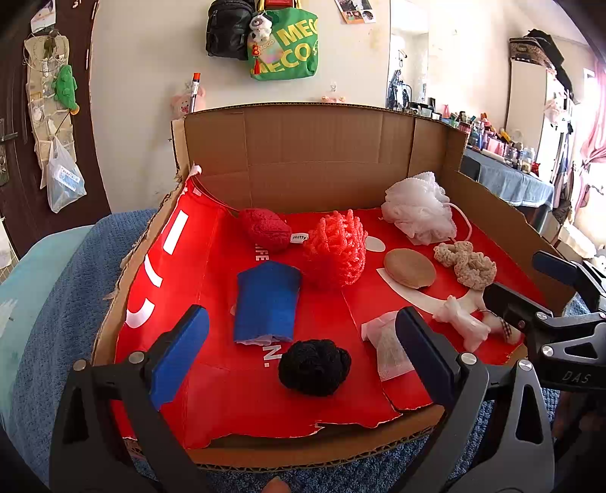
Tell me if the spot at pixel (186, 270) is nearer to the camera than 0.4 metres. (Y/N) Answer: Y
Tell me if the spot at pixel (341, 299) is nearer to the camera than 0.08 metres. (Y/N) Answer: N
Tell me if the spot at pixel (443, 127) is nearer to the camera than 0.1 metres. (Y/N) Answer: N
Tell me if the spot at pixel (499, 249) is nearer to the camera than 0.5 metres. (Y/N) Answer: Y
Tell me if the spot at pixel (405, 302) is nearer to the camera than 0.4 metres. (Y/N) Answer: Y
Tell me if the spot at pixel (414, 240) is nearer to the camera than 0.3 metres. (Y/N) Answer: Y
